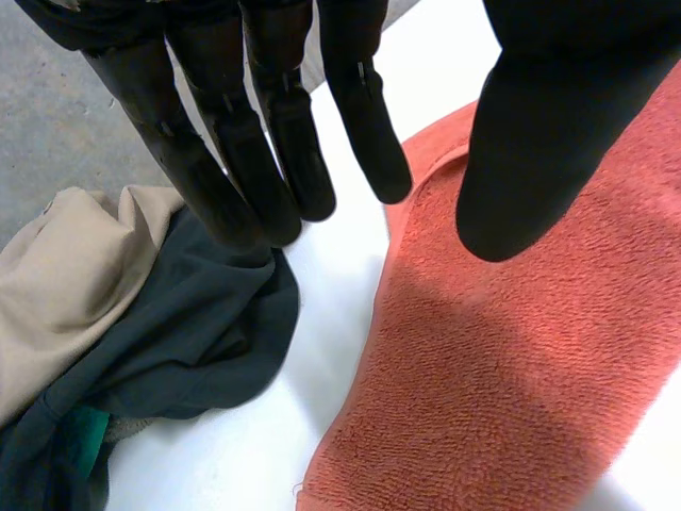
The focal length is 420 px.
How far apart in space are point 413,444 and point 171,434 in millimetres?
166

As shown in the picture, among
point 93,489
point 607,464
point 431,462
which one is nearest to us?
point 607,464

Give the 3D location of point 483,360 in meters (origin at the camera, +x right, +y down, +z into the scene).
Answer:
(0.065, 0.047, 0.192)

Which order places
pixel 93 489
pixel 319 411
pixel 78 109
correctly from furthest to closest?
pixel 78 109 → pixel 93 489 → pixel 319 411

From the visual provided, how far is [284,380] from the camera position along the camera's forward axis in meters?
0.25

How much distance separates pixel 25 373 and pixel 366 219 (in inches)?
9.01

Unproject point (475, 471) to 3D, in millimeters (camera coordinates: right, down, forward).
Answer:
(53, 85, 166)

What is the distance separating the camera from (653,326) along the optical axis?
0.16 metres

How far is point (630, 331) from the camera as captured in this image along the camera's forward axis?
0.545 ft

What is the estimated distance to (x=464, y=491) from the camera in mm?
163

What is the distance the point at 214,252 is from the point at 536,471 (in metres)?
0.20

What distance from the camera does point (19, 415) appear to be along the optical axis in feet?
0.75

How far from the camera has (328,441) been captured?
0.20 metres

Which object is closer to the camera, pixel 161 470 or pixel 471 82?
pixel 161 470

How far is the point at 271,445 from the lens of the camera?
22.5 centimetres

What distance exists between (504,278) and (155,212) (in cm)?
23.4

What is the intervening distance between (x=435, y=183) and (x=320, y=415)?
0.528ft

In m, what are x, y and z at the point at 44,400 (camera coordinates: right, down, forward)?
(-0.163, 0.078, 0.227)

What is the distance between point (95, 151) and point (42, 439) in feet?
1.36

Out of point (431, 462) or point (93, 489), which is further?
point (93, 489)

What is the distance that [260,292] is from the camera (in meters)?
0.29

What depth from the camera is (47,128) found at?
0.50m
